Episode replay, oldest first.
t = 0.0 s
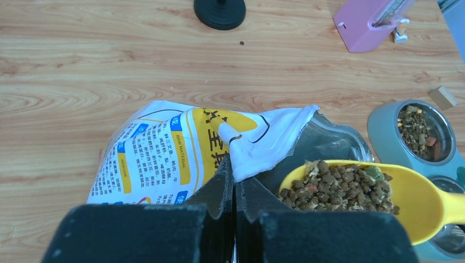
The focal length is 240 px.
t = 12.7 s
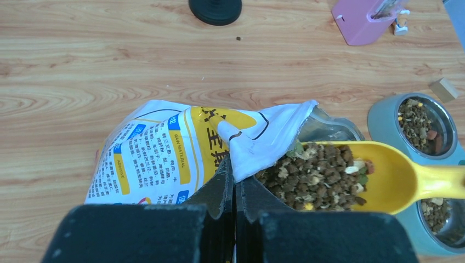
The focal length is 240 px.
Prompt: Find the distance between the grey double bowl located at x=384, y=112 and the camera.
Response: 0.453 metres

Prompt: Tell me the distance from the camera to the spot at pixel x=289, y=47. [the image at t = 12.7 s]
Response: 0.497 metres

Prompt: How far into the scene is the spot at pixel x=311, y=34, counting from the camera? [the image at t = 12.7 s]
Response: 0.520 metres

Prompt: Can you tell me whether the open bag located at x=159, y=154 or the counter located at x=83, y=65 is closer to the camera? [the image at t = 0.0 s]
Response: the open bag

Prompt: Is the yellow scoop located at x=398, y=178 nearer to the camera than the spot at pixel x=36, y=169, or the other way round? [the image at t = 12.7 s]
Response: the yellow scoop located at x=398, y=178

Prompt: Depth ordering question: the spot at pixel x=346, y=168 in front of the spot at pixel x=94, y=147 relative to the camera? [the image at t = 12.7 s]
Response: yes

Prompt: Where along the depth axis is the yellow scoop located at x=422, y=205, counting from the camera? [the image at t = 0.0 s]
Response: 0.178 metres

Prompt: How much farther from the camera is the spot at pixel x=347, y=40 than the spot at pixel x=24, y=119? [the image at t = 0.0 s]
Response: 0.178 metres

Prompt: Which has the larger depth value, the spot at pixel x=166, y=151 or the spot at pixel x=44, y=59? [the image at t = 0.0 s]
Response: the spot at pixel x=44, y=59

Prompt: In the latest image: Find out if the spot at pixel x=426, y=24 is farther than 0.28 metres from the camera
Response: yes

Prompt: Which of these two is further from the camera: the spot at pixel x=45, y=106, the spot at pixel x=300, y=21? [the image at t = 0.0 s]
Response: the spot at pixel x=300, y=21

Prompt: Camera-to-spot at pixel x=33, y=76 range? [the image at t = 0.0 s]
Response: 0.381 metres

